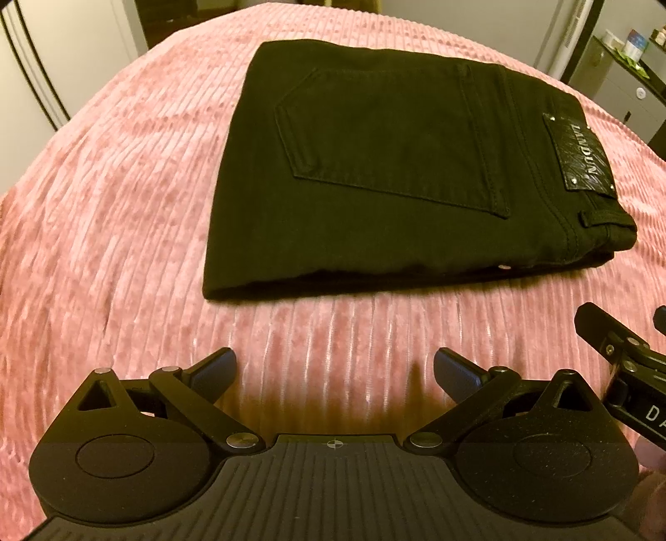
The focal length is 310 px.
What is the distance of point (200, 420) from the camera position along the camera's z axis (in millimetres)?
67

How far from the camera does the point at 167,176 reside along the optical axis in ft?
0.772

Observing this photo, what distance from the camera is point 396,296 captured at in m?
0.199

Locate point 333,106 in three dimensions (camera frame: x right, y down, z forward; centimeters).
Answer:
(-0.1, -12.3, 20.3)

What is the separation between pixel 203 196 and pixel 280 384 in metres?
0.160

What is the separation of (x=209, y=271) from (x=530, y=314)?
0.739 ft

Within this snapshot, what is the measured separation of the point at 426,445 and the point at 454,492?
0.051ft

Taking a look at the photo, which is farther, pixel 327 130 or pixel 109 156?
pixel 109 156

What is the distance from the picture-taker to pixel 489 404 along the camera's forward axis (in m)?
0.073

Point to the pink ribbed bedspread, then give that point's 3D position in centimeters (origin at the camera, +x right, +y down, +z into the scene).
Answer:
(104,249), at (-18.2, -2.1, 19.8)

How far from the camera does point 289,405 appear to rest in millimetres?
167

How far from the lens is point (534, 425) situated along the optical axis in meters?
0.057

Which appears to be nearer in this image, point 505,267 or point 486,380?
point 486,380

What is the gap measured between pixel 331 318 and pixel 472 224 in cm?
10.4

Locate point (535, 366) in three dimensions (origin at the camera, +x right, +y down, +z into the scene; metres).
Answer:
(0.148, 0.066, 0.187)

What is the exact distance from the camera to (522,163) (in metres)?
0.193

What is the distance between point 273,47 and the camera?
242 mm

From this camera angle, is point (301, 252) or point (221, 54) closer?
point (301, 252)
